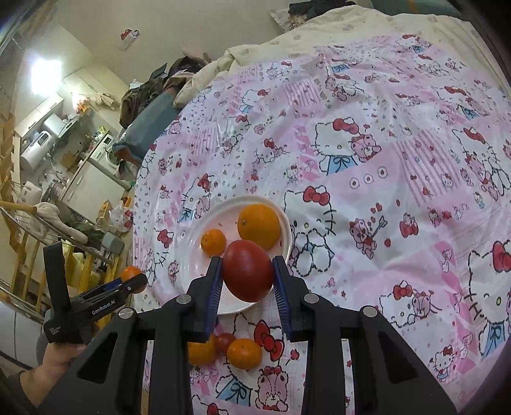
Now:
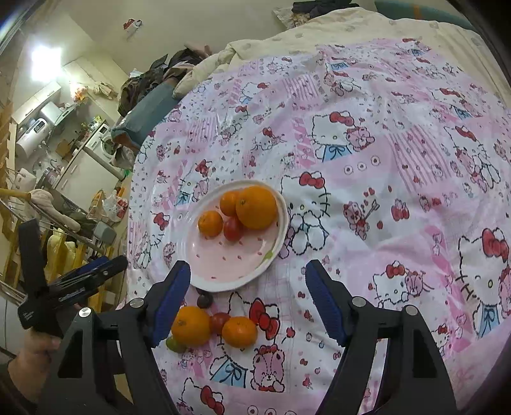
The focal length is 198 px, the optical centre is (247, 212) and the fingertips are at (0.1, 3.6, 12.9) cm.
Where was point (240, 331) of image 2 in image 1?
[245, 353]
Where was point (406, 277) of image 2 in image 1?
[413, 298]
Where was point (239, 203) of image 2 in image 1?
[240, 224]
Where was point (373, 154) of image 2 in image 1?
[380, 165]
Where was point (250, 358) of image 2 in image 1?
[255, 378]
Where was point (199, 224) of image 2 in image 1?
[202, 243]
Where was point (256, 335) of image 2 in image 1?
[261, 356]
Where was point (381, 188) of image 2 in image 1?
[388, 203]
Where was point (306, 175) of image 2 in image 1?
[310, 190]
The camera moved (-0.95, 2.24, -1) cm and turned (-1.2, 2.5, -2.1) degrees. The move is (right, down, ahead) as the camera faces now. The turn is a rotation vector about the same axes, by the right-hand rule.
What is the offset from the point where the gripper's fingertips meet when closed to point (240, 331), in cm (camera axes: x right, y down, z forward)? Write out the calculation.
In image 1: (245, 353)
Lens distortion: too large to triangulate
Depth by eye ≈ 20.1 cm
Right of the camera ≈ -0.8 cm
Down from the camera ≈ 13.9 cm
Offset = (right, down, depth) - fingertips = (-0.8, 13.9, 20.1) - (0.1, 3.6, 12.9) = (-0.9, 10.3, 7.2) cm
Between the fingers? no
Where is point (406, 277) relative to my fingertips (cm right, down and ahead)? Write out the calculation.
In image 1: (413, 298)
Lens distortion: too large to triangulate
Depth by eye ≈ 15.8 cm
Right of the camera ≈ 17.7 cm
Down from the camera ≈ 7.2 cm
Offset = (right, down, depth) - fingertips = (17.7, 7.2, 15.8) - (0.1, 3.6, 12.9) = (17.6, 3.6, 2.9) cm
Between the fingers? no
